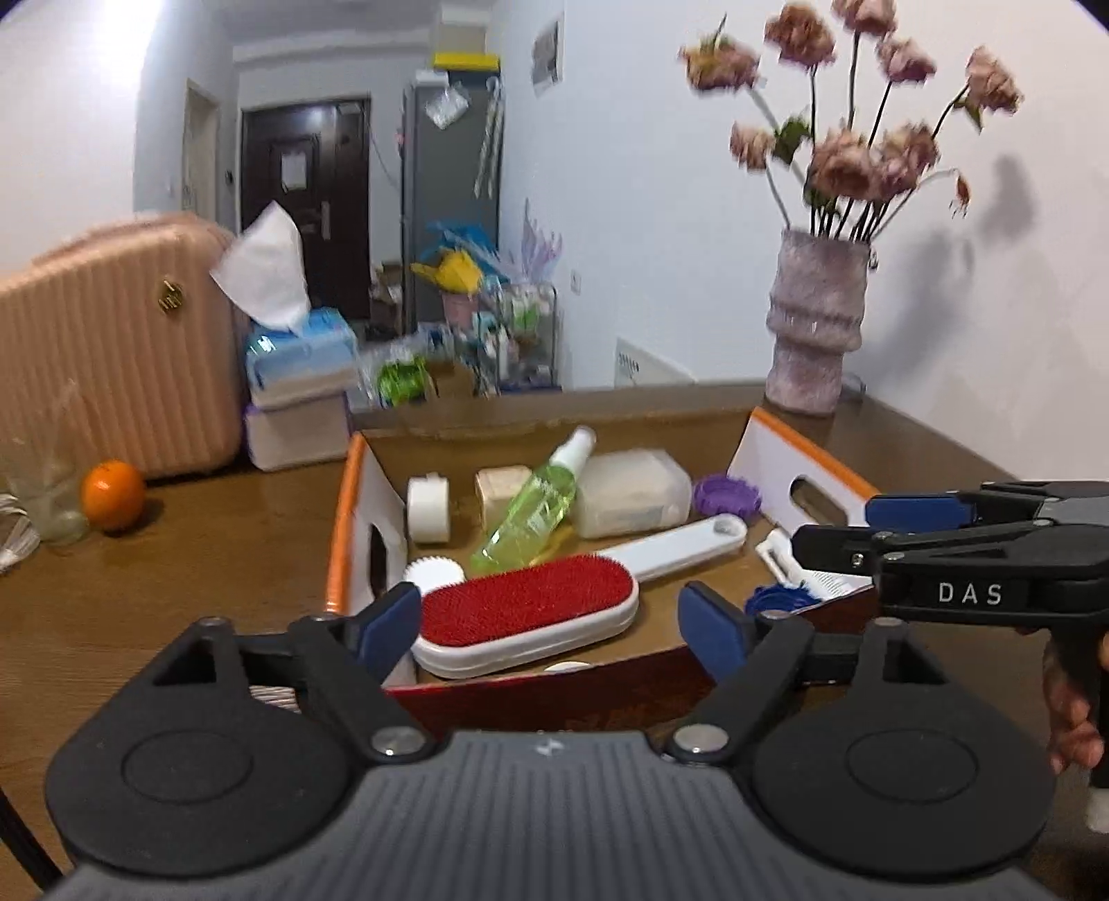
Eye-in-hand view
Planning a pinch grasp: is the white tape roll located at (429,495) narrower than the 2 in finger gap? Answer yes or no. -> yes
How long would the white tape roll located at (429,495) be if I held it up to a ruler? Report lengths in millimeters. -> about 46 mm
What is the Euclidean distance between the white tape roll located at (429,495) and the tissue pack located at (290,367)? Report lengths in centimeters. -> about 19 cm
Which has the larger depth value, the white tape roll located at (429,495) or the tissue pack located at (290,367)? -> the tissue pack
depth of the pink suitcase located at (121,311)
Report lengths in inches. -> about 12 in
